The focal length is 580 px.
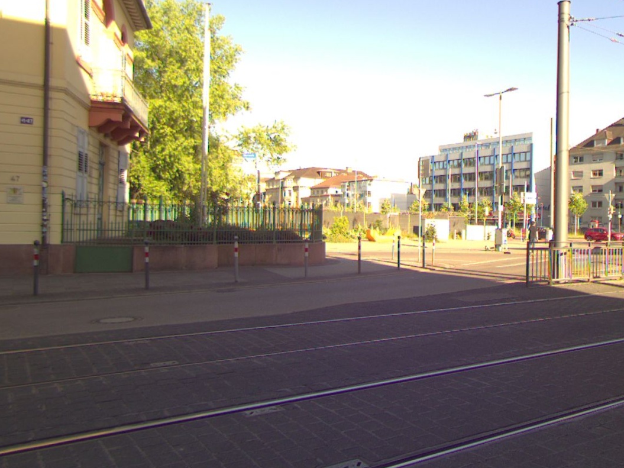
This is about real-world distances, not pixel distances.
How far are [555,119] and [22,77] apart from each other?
491 inches

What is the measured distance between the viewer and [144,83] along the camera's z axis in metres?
56.2

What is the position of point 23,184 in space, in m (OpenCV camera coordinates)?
(-6.62, -1.11, 14.61)

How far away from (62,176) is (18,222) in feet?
4.95

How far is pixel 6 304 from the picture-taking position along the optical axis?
33.9 ft

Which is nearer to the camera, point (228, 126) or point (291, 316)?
point (291, 316)

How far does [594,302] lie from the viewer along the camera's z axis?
374 inches

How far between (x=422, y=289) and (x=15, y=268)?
9641 millimetres

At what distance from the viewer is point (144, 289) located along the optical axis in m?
12.2

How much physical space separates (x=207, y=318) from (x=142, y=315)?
4.28 feet

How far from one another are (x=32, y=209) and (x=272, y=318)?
8936 millimetres

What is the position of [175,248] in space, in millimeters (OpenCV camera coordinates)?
(-3553, 350, 16085)

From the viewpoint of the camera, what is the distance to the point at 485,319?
316 inches

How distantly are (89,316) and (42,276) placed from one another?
5.65m

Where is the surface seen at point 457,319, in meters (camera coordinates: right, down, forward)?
(2.03, 1.15, 7.94)

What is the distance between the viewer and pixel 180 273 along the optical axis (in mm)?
14691

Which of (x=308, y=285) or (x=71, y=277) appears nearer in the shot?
(x=308, y=285)

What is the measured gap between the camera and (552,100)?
13108mm

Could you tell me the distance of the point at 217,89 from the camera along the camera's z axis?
173ft

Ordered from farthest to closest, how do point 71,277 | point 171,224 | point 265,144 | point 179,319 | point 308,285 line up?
point 265,144
point 171,224
point 71,277
point 308,285
point 179,319

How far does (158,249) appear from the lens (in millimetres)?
15915

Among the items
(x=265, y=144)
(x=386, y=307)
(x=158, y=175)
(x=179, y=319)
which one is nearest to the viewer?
(x=179, y=319)

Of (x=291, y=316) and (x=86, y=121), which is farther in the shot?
(x=86, y=121)
